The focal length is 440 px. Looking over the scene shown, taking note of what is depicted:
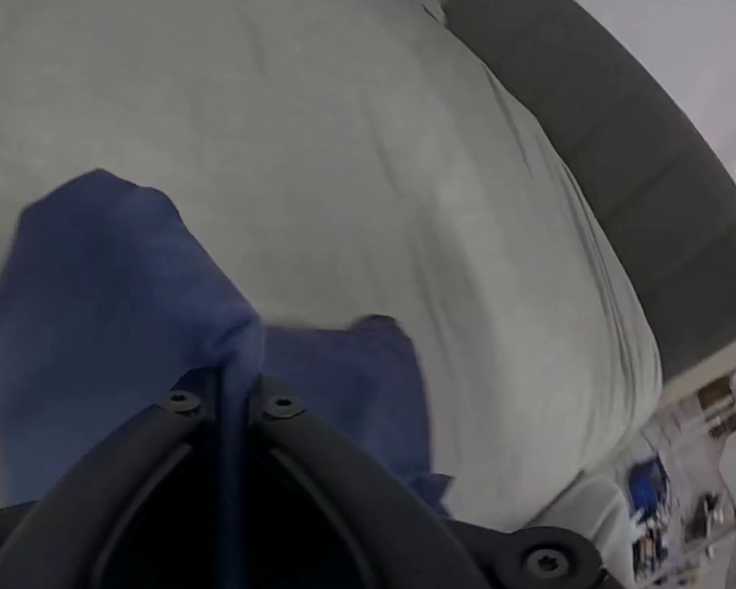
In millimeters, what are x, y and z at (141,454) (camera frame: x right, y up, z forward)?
(-39, -32, 72)

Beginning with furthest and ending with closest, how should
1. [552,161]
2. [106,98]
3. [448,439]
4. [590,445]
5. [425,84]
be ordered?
1. [552,161]
2. [425,84]
3. [590,445]
4. [448,439]
5. [106,98]

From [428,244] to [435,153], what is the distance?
0.583 ft

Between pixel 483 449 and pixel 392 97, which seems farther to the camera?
pixel 392 97

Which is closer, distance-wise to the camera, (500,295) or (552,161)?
(500,295)

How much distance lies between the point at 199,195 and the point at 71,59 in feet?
0.593

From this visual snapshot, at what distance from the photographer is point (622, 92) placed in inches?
29.90

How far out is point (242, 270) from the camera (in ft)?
1.084

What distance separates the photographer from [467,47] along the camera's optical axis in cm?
102.9

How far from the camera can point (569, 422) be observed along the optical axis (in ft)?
1.724

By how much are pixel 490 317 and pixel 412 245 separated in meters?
0.129

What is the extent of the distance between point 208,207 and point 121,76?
6.18 inches

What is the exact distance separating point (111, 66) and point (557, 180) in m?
0.783

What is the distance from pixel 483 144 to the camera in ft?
2.363

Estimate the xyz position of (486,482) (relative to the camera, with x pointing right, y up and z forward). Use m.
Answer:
(0.120, -0.181, 0.406)

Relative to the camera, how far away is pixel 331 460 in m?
0.080

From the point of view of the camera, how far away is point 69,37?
0.966ft

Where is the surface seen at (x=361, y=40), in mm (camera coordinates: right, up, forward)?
(7, 423, 670)

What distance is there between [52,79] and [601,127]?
3.046 ft

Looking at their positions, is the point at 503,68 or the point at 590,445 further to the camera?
the point at 503,68

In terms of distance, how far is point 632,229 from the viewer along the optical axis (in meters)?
0.760

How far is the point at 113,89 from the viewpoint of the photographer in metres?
0.308

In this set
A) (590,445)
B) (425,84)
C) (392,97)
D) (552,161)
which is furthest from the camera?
(552,161)
